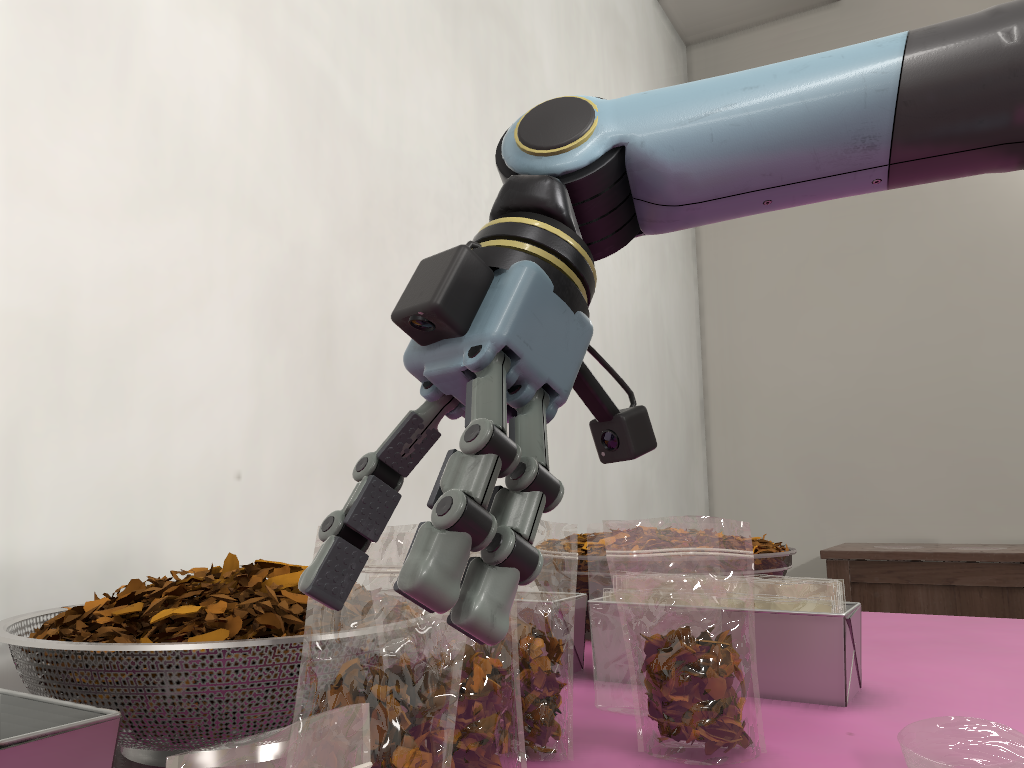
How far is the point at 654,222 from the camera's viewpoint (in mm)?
400

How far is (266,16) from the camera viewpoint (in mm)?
1081

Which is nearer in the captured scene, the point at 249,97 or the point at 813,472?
the point at 249,97

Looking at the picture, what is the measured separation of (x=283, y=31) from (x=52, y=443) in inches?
25.61

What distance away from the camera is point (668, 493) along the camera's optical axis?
235.4 cm

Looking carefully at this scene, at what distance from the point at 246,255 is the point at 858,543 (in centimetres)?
207.2

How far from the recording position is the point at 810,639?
0.72 meters

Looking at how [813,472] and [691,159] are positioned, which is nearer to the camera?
[691,159]

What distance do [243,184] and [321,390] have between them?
289mm

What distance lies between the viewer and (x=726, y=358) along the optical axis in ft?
8.99

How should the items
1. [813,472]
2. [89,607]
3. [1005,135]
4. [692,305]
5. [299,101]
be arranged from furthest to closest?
[692,305] > [813,472] > [299,101] > [89,607] > [1005,135]

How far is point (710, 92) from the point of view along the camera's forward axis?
1.213 feet

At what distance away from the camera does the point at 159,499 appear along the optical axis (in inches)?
34.42

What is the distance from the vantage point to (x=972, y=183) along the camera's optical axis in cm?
243.7

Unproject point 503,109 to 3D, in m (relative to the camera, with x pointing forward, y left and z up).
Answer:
(1.657, 0.018, 0.568)

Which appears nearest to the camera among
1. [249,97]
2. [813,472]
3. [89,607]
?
[89,607]

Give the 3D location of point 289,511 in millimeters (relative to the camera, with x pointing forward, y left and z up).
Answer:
(1039, 289, -165)

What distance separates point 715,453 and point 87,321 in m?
2.23

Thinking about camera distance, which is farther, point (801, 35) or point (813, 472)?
point (801, 35)

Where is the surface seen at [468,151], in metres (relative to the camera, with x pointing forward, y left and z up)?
(1.518, 0.082, 0.441)

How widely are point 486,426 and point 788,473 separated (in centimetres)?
249.3

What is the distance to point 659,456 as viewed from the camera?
2.31 metres

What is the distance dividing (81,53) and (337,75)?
424mm
